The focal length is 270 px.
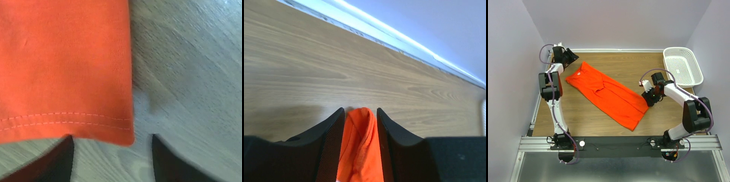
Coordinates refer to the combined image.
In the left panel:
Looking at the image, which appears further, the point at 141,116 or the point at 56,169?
the point at 141,116

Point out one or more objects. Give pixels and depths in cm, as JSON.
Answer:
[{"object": "stitched hem", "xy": [37, 118], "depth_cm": 16.4}]

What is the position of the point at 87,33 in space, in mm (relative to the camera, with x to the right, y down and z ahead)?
(-17, -29, 139)

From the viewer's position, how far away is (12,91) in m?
0.159

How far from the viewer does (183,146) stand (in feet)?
0.575

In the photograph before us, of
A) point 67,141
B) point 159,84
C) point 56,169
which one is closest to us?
point 56,169

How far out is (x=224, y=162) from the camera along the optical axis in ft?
0.591

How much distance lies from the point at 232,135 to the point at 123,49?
0.290 feet

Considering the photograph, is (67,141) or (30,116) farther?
(30,116)

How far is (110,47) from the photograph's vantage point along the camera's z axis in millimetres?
142

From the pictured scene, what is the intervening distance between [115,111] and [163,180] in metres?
0.066

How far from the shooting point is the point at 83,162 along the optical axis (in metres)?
0.187

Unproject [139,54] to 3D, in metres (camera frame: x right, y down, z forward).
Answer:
(0.010, -0.019, 0.146)

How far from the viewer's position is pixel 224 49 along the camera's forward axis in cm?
14.2

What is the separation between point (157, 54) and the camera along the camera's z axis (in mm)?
145

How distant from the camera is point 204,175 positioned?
0.289ft

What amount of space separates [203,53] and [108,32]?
51 millimetres
